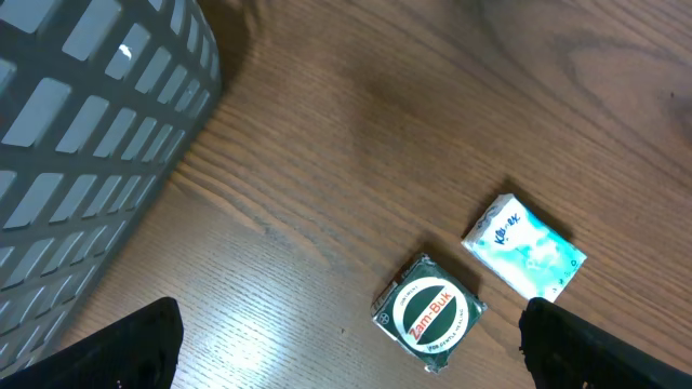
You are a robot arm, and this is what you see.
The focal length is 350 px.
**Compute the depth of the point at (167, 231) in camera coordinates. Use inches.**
approximately 11.1 inches

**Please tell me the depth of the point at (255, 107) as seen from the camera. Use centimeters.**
approximately 28.7 centimeters

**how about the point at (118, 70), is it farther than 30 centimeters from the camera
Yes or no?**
no

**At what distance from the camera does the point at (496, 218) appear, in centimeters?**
approximately 26.2 centimeters

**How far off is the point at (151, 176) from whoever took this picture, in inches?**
approximately 9.8 inches

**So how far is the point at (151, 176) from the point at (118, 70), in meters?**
approximately 0.117 meters

